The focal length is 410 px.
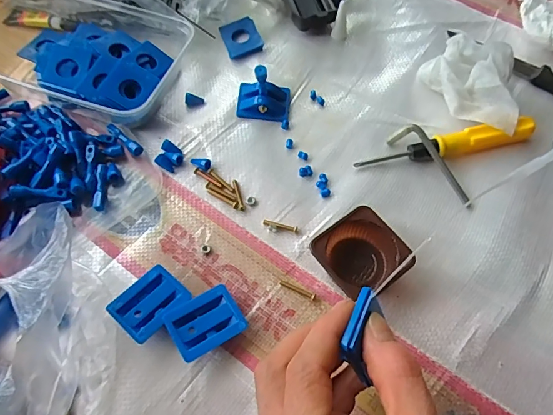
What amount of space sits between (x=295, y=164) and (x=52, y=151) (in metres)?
0.183

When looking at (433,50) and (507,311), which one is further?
(433,50)

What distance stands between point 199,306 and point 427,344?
15.1cm

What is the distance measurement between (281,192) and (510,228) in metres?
0.172

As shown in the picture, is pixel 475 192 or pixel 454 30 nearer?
pixel 475 192

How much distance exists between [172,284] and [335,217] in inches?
5.02

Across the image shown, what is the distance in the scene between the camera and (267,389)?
193 mm

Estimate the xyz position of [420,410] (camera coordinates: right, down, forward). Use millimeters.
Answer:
(59, 83, 169)

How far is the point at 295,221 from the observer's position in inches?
12.16

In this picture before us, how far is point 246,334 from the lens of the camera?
0.273 metres

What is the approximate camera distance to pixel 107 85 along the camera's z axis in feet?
1.088

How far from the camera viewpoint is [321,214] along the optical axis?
1.023 ft

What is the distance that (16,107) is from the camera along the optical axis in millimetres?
344

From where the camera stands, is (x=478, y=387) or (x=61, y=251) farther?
(x=478, y=387)

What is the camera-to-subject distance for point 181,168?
0.331 metres

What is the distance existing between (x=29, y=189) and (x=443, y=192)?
12.24 inches

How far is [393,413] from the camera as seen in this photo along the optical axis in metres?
0.171

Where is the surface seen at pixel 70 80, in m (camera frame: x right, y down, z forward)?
(-0.166, -0.102, 0.331)

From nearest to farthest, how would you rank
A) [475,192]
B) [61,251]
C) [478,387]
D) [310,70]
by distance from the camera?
1. [61,251]
2. [478,387]
3. [475,192]
4. [310,70]

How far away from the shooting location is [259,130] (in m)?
0.346

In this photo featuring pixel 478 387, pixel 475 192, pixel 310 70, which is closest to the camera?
pixel 478 387

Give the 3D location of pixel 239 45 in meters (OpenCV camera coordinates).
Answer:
(-0.034, -0.150, 0.380)

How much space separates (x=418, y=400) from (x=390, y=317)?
106 mm
